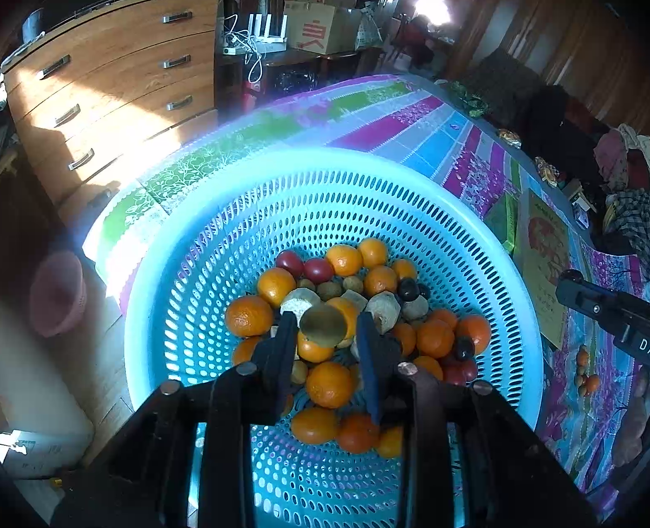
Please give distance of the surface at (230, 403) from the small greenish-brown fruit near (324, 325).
The small greenish-brown fruit near (324, 325) lies at a distance from the surface at (230, 403) of about 64 millimeters.
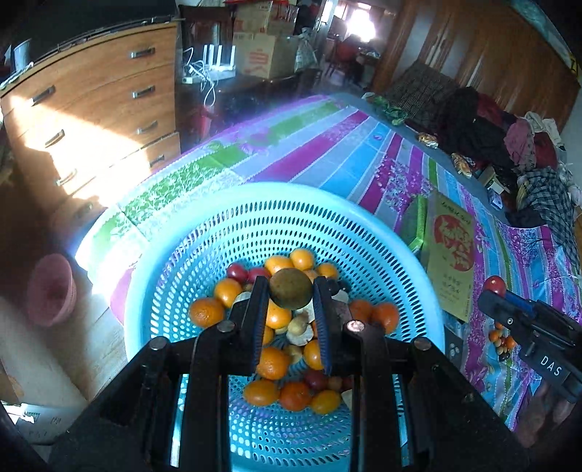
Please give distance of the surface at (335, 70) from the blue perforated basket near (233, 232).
The blue perforated basket near (233, 232) lies at a distance from the surface at (335, 70) of about 4338 millimeters.
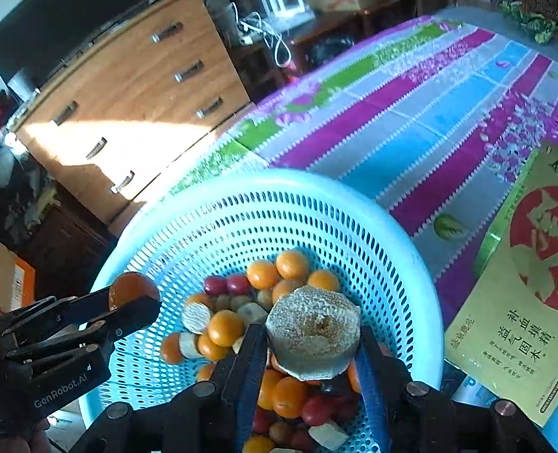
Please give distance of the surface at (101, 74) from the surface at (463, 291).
The surface at (463, 291) lies at a distance from the surface at (101, 74) of about 1092 millimeters.
